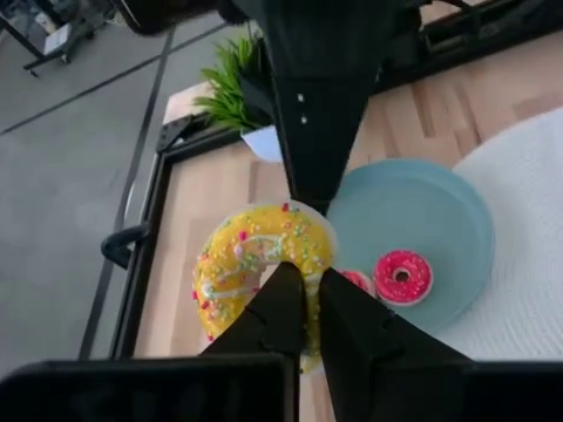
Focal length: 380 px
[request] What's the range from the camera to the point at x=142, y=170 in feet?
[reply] Around 7.0 feet
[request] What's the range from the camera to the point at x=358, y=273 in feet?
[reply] Around 1.1 feet
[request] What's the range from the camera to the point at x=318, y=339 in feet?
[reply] Around 0.3 feet
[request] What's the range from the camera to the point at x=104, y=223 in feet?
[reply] Around 6.7 feet
